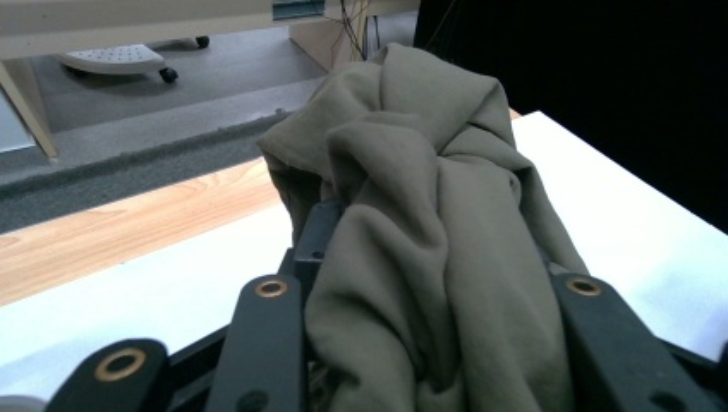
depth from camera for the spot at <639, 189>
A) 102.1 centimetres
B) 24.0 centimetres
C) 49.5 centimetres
C) 49.5 centimetres
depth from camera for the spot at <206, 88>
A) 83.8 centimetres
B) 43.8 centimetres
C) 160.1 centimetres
C) 160.1 centimetres
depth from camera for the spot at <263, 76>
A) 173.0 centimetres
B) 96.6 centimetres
A) 173.0 centimetres
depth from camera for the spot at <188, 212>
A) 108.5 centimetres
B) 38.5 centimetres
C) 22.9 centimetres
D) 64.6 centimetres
B) 38.5 centimetres
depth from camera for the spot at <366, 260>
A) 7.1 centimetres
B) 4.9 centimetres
A) 7.1 centimetres
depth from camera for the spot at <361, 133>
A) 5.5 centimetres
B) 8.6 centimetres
B) 8.6 centimetres
